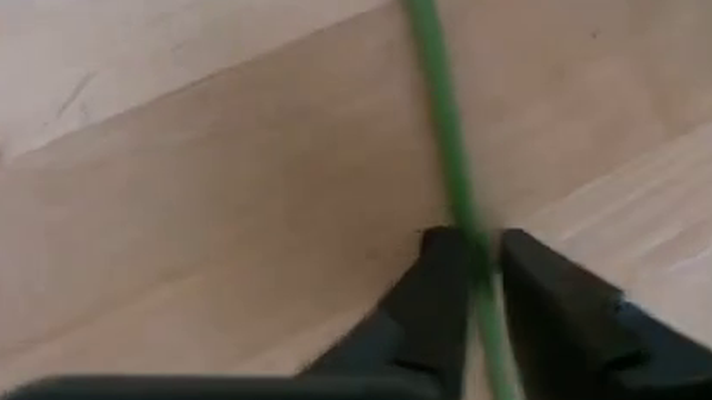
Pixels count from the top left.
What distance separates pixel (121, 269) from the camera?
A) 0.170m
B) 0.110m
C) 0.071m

C

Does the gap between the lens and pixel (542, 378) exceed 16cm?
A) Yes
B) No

B

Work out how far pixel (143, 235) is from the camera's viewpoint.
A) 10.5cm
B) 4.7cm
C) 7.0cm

C

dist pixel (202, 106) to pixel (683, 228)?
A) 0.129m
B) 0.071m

B

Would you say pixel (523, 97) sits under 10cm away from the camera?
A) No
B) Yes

B

